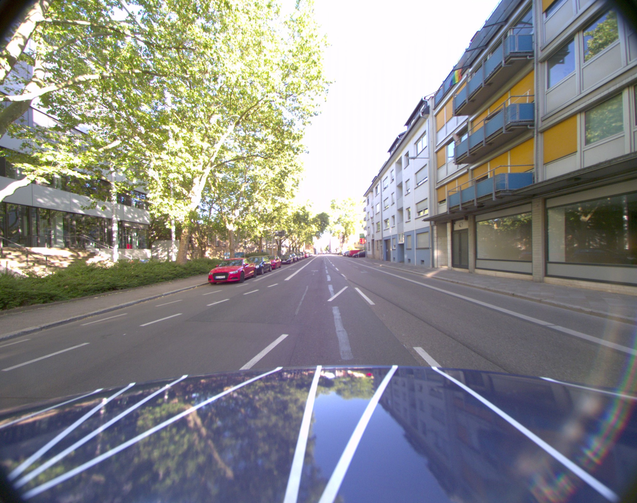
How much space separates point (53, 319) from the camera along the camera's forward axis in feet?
20.5

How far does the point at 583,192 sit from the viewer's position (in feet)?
24.6

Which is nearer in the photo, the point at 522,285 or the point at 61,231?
the point at 522,285

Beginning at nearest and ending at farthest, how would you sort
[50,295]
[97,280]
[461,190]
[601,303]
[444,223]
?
1. [601,303]
2. [50,295]
3. [97,280]
4. [461,190]
5. [444,223]

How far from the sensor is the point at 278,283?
12.6 meters

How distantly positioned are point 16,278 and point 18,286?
1.43m

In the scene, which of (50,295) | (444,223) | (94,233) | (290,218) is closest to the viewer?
(50,295)

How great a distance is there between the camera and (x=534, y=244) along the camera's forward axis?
915cm

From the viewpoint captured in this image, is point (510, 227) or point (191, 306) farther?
point (510, 227)

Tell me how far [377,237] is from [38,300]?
3445 centimetres

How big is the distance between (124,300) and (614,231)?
2476 cm

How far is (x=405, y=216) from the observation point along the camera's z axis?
23407 millimetres

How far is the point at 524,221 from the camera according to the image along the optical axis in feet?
41.7

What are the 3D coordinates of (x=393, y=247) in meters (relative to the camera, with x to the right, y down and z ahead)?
(9.26, -0.77, 27.99)

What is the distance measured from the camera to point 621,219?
12667mm

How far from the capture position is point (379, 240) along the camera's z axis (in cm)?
3464

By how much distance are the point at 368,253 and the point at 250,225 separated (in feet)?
76.5

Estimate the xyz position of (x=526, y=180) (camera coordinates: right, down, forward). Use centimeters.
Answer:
(836, -296, 903)

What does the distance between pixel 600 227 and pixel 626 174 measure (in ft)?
32.7

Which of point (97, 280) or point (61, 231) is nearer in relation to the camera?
point (97, 280)

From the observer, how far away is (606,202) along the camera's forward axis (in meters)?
6.88

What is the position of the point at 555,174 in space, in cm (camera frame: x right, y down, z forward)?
(885, -297, 840)

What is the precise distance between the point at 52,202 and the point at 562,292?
105 ft
